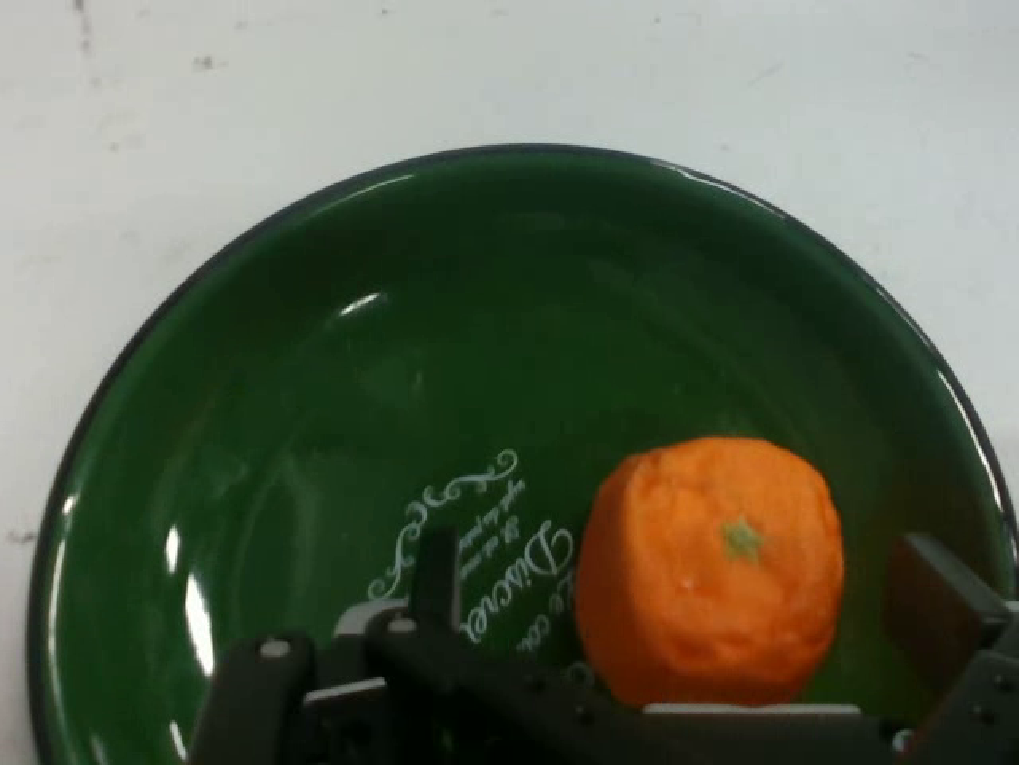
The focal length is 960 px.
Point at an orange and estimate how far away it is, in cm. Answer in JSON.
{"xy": [710, 568], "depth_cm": 19.5}
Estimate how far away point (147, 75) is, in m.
0.32
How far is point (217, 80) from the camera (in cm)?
32.1
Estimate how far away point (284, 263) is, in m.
0.26
